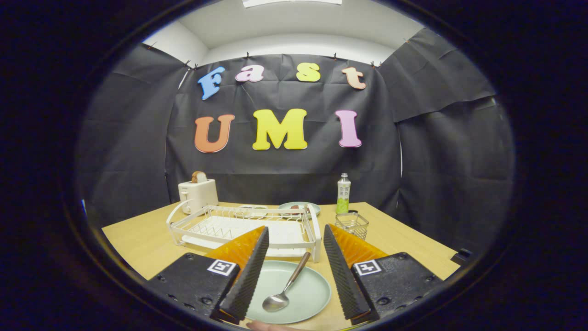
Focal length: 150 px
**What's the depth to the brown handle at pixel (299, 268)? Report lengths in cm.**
about 22.5 centimetres

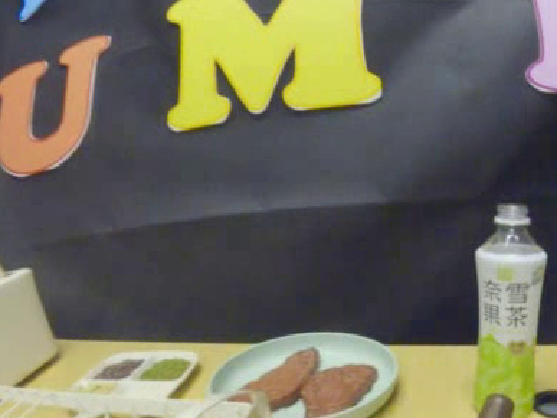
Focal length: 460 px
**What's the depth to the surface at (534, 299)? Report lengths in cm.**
about 31.7 centimetres

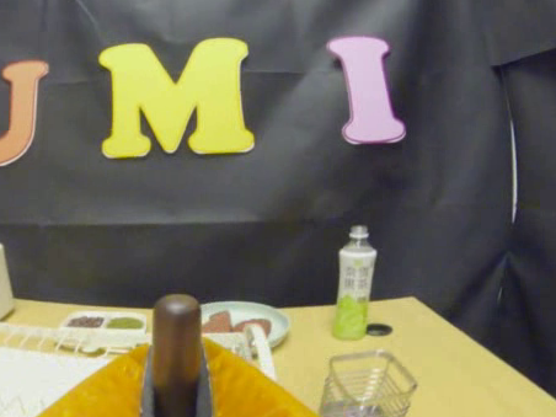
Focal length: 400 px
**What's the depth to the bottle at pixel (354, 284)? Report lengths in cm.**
about 62.3 centimetres

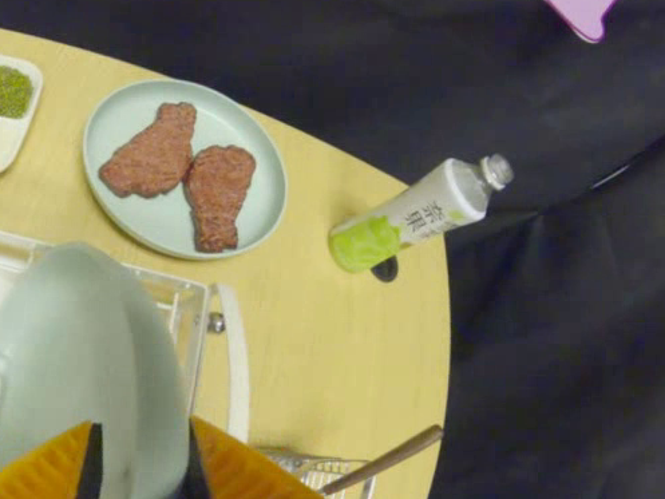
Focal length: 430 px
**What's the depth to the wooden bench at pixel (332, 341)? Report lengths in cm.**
about 45.0 centimetres

